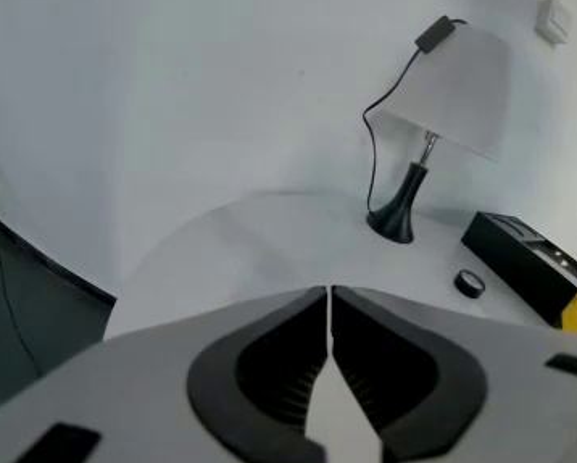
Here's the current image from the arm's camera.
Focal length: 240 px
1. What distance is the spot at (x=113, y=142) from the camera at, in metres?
0.541 metres
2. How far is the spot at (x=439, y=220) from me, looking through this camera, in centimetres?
55.6 centimetres
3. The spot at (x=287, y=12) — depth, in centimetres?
34.9 centimetres
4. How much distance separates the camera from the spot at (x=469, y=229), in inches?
17.8 inches
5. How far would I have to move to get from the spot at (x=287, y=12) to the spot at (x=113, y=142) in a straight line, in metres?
0.525 metres
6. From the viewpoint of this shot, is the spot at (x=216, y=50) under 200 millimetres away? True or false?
false
